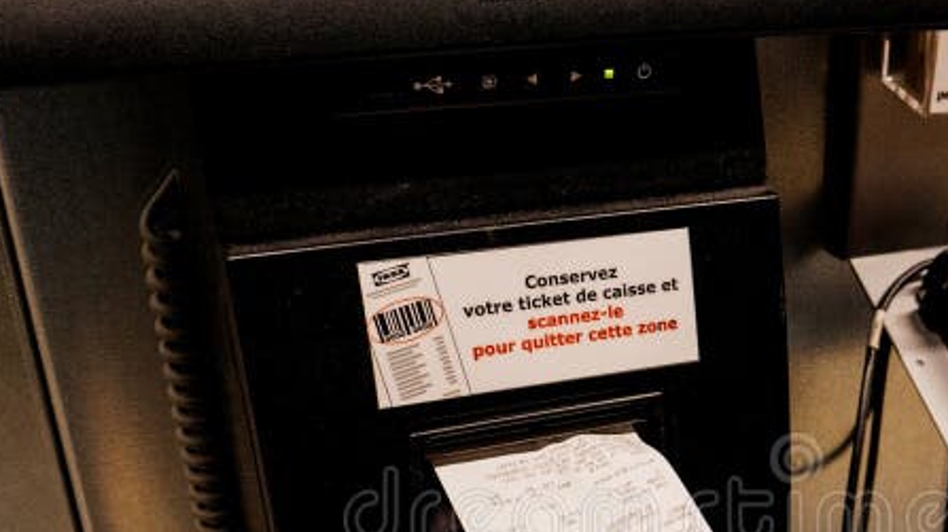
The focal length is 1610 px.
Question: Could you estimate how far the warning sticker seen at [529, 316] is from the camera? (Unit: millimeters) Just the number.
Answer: 561

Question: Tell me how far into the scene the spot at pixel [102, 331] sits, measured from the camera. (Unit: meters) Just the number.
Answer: 0.656

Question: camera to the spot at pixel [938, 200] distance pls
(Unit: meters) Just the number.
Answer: 0.755

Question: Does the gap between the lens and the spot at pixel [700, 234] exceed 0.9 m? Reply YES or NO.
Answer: NO

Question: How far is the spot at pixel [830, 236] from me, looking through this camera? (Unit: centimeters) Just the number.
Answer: 75.8

